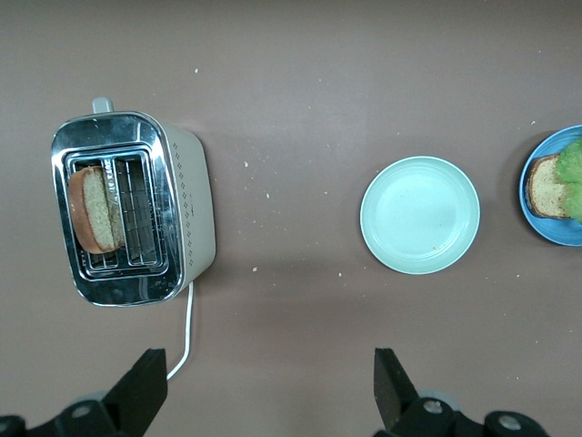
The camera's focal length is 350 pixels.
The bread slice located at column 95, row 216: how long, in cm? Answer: 10.1 cm
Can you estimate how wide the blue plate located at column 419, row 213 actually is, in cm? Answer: 19.8 cm
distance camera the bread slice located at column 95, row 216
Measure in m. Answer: 0.410 m
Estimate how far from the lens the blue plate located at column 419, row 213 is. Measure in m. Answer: 0.600 m
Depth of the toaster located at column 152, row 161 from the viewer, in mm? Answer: 432 mm
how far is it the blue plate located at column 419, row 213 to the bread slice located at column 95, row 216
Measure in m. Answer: 0.485 m
